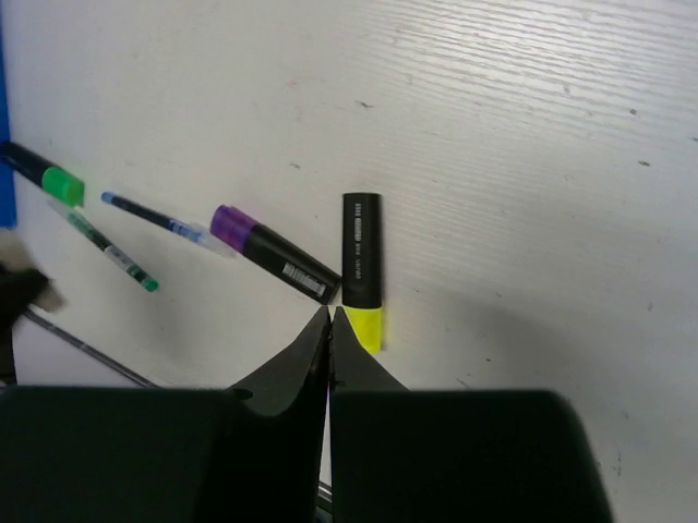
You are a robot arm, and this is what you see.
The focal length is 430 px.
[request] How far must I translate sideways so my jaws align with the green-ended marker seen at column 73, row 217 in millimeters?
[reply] 254 to the left
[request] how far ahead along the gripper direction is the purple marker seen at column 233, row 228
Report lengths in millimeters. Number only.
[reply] 133
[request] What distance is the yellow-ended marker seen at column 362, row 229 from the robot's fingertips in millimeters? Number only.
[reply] 124
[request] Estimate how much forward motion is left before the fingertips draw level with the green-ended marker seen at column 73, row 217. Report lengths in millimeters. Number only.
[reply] 204
